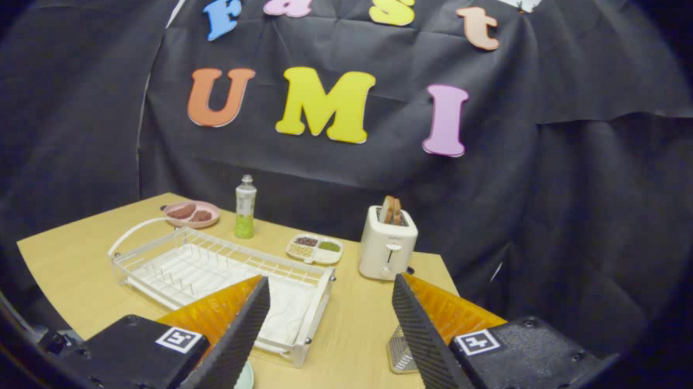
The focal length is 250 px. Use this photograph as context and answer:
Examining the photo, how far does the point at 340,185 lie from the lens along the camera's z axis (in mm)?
908

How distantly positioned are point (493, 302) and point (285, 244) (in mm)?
931

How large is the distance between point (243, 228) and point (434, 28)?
1054 millimetres

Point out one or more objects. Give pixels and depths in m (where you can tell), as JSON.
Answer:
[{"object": "white wire dish rack", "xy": [204, 270]}, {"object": "pale green plate", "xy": [241, 385]}, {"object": "divided snack dish", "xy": [315, 249], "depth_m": 0.711}, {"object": "white toaster", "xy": [385, 245], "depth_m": 0.595}, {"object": "wooden table", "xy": [344, 362], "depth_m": 0.319}, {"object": "metal mesh basket", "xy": [400, 354]}]

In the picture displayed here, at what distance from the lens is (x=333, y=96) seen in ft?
2.717

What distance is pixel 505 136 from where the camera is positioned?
808 millimetres

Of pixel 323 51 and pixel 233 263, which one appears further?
pixel 323 51

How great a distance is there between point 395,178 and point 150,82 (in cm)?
120.3

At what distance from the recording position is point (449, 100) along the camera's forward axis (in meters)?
0.796

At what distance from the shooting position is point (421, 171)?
0.879 meters

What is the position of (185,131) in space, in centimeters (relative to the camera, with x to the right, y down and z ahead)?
(-66.9, -29.4, 85.8)

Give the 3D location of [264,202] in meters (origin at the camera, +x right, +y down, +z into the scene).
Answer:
(-0.318, 0.037, 0.940)

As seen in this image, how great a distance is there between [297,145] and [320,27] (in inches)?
21.08

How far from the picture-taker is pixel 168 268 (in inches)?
17.47

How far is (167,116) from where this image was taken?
0.825 m

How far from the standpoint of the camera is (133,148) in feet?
2.689

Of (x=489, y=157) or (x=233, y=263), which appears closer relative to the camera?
(x=233, y=263)
